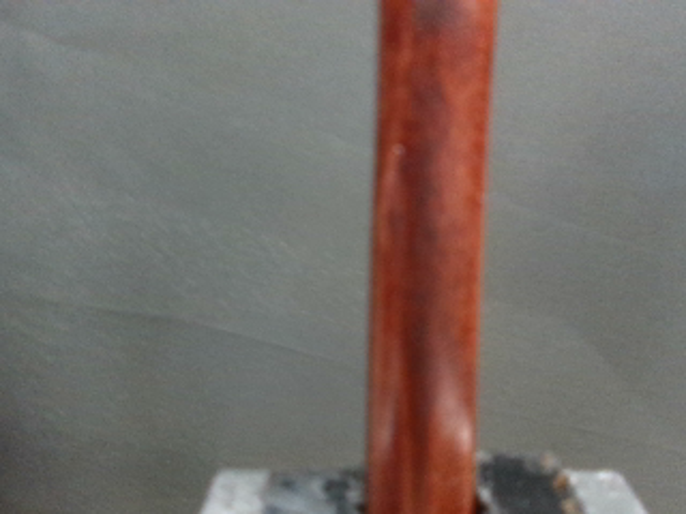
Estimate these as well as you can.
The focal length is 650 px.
Say the depth of pixel (x=256, y=375). I need it in mm. Tell me briefly.
Pixel (x=256, y=375) lies at roughly 389 mm from the camera.
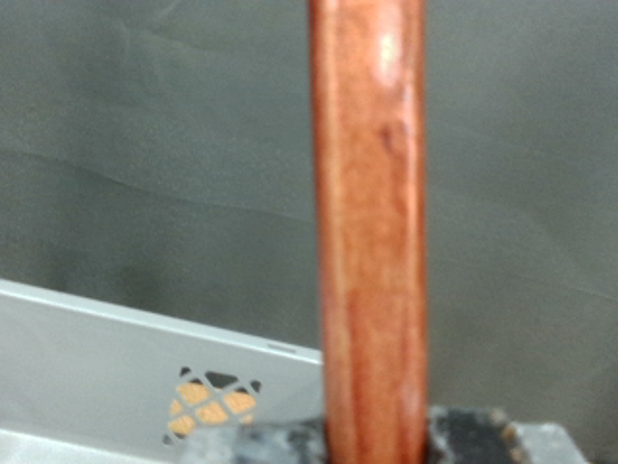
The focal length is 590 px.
Say the depth of pixel (x=112, y=20). I need it in mm. Tell me briefly.
Pixel (x=112, y=20) lies at roughly 476 mm from the camera.
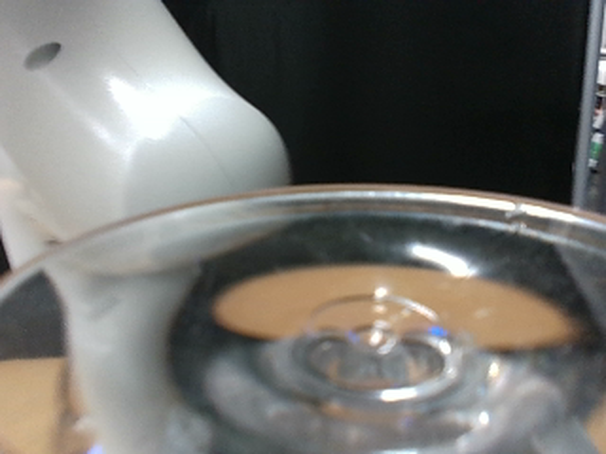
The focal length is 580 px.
Say the depth of pixel (x=398, y=112). I need it in mm. Tell me briefly.
Pixel (x=398, y=112) lies at roughly 660 mm from the camera.
